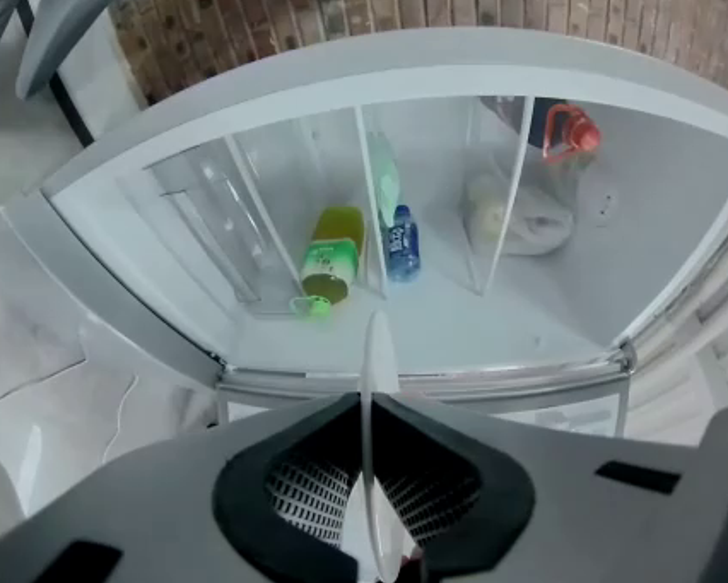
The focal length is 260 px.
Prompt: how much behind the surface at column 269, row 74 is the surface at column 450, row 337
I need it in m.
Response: 0.353

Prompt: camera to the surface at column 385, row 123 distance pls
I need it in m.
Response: 0.491

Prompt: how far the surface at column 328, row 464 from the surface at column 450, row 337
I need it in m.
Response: 0.413

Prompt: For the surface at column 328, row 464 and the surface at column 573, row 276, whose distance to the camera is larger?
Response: surface at column 573, row 276

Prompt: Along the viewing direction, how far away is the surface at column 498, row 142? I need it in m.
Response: 0.484

